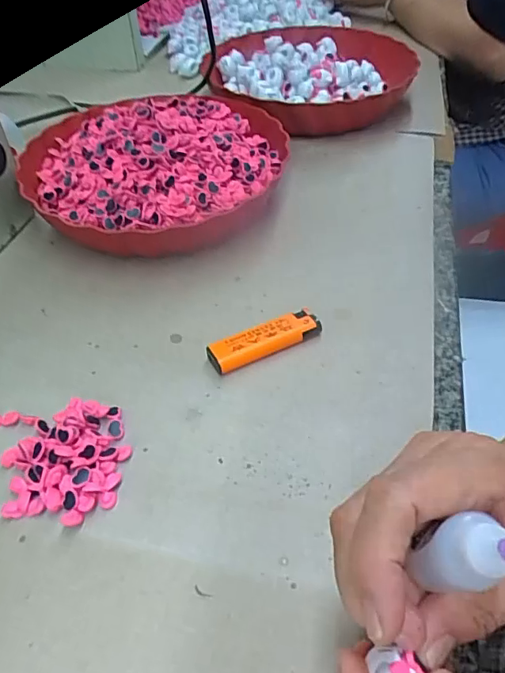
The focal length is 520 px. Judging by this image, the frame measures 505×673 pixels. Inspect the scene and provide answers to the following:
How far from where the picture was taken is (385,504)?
0.558 feet

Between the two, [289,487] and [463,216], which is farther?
[463,216]

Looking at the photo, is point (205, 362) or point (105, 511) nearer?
point (105, 511)

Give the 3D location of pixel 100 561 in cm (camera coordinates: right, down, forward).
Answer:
(-7.7, 11.5, 26.6)

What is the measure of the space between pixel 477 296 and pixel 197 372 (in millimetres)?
497

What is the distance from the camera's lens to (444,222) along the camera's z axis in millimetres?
471

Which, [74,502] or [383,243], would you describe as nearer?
[74,502]

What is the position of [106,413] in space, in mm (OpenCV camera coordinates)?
(-92, 48, 327)

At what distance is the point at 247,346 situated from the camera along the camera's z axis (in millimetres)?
352

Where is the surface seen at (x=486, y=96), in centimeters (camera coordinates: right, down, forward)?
(39.6, -40.6, 88.3)

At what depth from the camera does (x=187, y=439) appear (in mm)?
320

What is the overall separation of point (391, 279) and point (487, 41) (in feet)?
1.681

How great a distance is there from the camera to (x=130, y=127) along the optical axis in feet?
1.496

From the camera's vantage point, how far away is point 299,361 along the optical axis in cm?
35.4

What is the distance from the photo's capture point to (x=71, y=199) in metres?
0.442

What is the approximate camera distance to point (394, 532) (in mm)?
166

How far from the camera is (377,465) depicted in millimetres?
303

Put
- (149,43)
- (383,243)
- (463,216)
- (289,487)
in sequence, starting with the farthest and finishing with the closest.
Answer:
(463,216) > (149,43) > (383,243) > (289,487)

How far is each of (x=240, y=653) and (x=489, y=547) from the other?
13.7cm

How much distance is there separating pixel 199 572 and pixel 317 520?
6.6 cm

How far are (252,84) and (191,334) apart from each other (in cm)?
36.3

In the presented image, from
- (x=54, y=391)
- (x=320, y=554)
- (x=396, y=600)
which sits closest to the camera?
(x=396, y=600)

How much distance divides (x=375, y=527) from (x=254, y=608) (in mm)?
110
